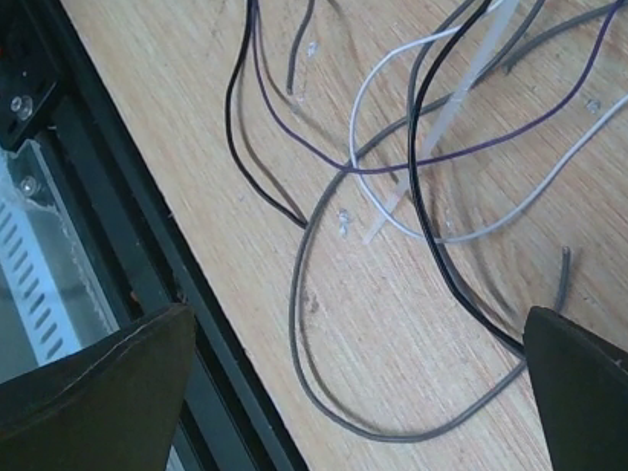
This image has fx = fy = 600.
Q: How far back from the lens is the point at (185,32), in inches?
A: 13.3 inches
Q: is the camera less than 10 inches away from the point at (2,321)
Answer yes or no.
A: no
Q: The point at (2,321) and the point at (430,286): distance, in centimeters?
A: 29.0 centimeters
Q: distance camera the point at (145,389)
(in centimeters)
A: 12.1 centimeters
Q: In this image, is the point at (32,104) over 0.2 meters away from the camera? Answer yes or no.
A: yes
